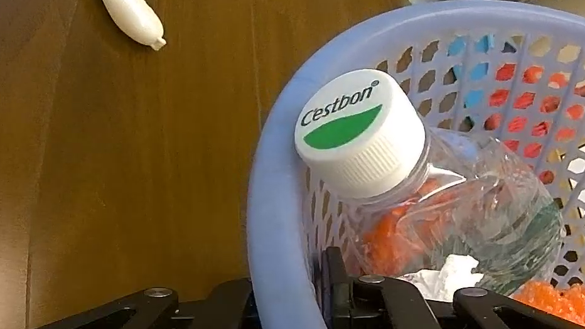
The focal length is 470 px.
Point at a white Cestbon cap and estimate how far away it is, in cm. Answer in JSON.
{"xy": [359, 132], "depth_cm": 10.9}
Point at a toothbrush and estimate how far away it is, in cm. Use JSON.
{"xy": [129, 10], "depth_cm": 25.1}
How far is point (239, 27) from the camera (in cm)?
35.5
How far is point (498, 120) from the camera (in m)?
0.212
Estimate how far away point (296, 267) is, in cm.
9.7
